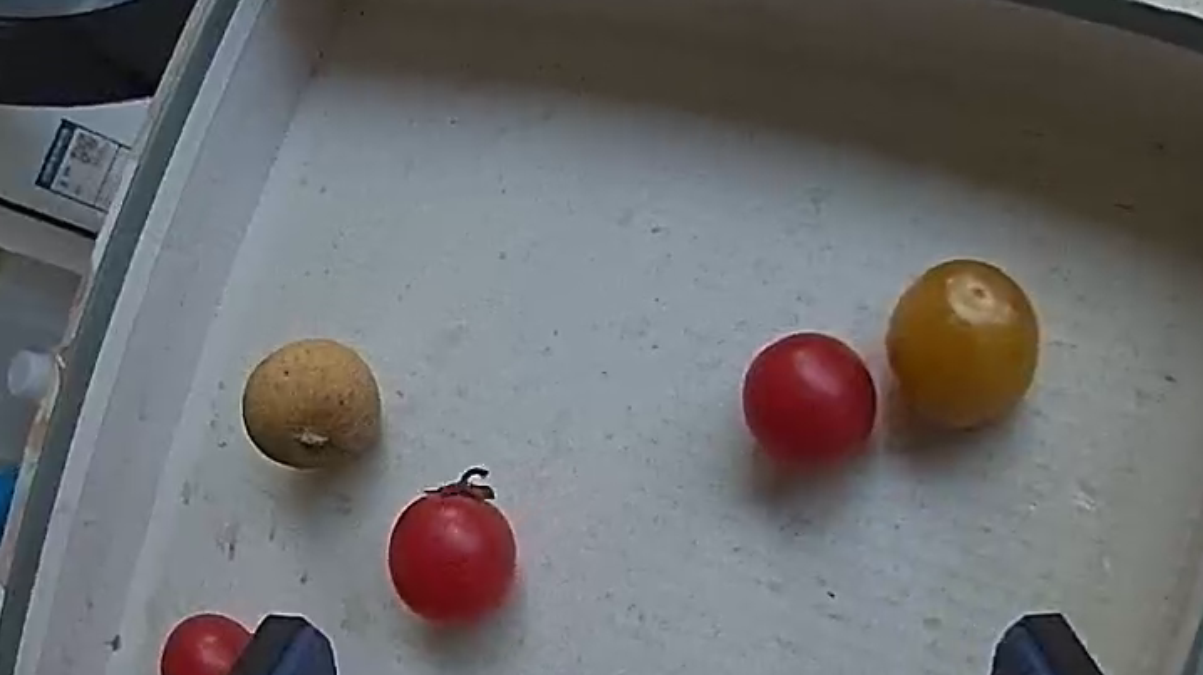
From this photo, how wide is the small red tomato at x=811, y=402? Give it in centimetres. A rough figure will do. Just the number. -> 2
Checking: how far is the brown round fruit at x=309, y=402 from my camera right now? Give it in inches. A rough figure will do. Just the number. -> 7
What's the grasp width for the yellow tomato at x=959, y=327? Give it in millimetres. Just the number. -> 22
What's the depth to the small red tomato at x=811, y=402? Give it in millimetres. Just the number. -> 146
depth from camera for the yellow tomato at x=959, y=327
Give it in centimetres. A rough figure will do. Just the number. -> 14
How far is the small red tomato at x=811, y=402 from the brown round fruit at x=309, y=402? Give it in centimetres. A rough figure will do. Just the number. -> 9
